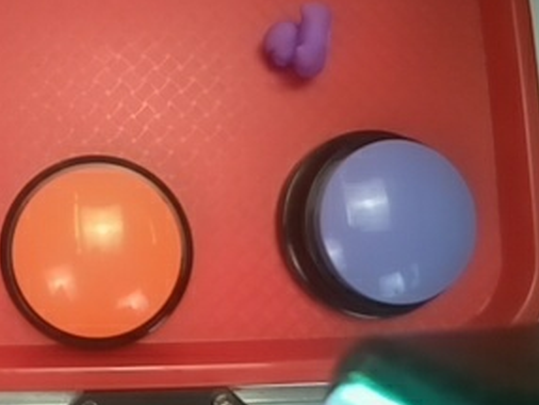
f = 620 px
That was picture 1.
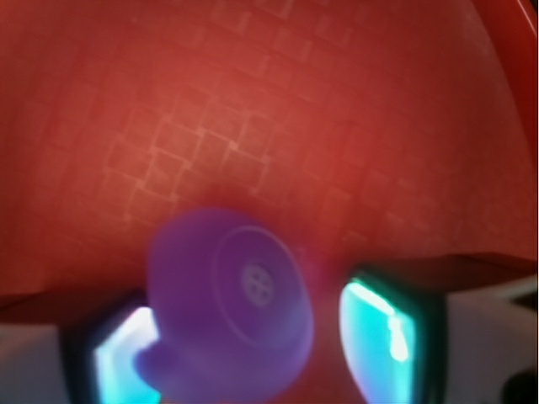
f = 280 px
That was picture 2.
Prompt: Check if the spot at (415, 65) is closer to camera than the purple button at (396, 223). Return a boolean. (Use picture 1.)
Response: false

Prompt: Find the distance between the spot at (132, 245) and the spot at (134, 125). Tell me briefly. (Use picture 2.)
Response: I'd say 3.1 cm.

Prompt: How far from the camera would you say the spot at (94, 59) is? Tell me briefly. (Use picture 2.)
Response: 6.8 cm, roughly.

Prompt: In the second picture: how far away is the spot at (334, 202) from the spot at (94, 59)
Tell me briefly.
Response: ~7.4 cm

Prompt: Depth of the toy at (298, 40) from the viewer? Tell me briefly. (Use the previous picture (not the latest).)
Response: 28.7 cm, roughly.

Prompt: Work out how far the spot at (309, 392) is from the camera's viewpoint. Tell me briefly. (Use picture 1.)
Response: 29.9 cm from the camera.

